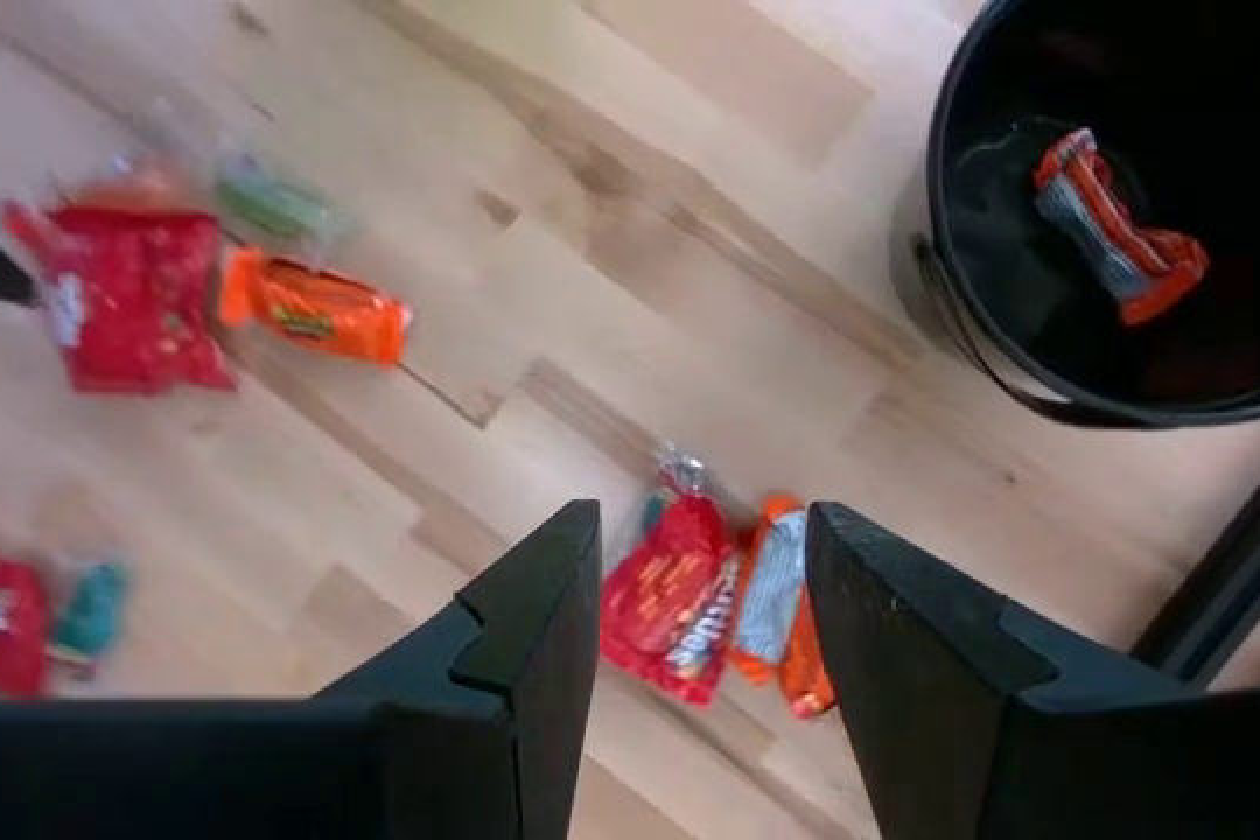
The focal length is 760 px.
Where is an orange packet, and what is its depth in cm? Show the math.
Position in the image: (320, 306)
Edge pixels: (223, 282), (405, 332)
Size in the image = sqrt((405 - 223)^2 + (332 - 282)^2) = 189 px
Physical size: about 8.1 cm
Depth = focal length * physical size / size in the image = 760 * 8.1 / 189 = 32.6 cm
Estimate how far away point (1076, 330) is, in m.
0.31
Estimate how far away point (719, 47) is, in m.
0.33
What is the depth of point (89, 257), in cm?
32.5
